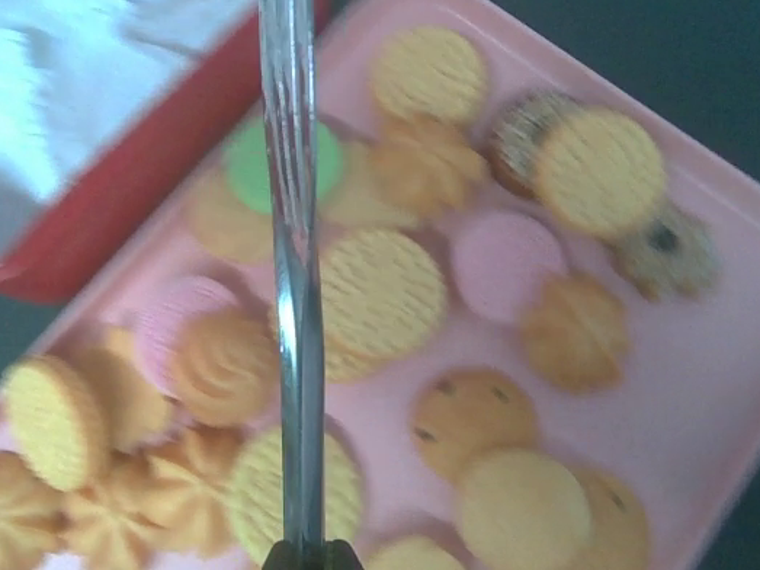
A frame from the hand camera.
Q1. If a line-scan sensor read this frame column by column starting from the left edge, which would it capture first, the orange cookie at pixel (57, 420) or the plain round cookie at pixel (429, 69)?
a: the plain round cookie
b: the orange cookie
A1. b

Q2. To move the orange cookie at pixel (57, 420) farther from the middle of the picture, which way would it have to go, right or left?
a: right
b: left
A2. b

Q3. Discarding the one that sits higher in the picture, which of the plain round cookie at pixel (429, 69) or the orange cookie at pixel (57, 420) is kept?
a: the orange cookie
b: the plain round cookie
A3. a

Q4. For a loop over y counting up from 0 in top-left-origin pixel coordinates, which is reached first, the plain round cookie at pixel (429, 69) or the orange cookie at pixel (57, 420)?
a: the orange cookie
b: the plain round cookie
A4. b

